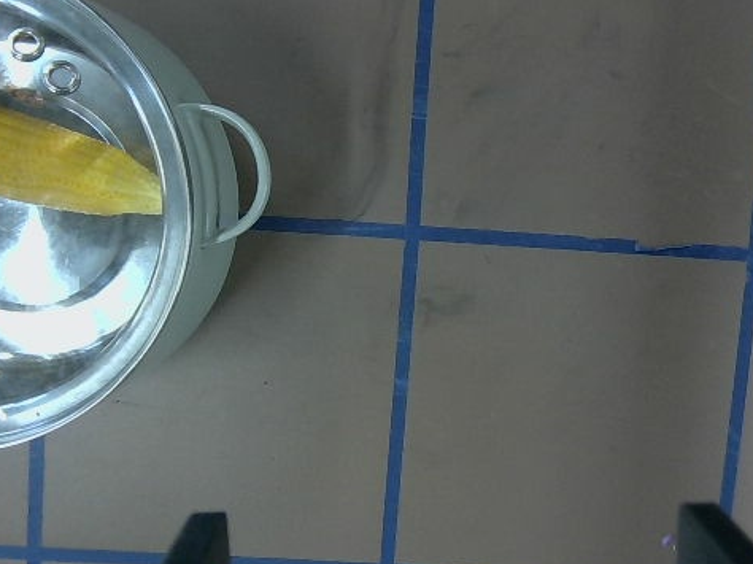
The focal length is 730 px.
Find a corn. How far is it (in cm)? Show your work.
Location: (30, 159)
Edges: (5, 196), (29, 116)
Span in pixels = √((29 − 5)² + (196 − 116)²) = 84 px
Real span ≈ 4.6 cm
Distance from the camera = focal length × real span / span in pixels = 730 × 4.6 / 84 = 40.0 cm
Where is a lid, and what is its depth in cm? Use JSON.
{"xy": [34, 251], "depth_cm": 42.2}
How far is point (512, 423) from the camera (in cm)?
51.3
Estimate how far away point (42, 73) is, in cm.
39.3
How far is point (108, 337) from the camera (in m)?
0.43
